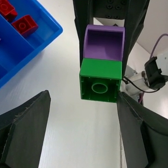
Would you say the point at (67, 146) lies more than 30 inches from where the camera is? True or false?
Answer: false
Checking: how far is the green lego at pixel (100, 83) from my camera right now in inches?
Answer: 5.5
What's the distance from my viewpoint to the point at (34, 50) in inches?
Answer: 13.9
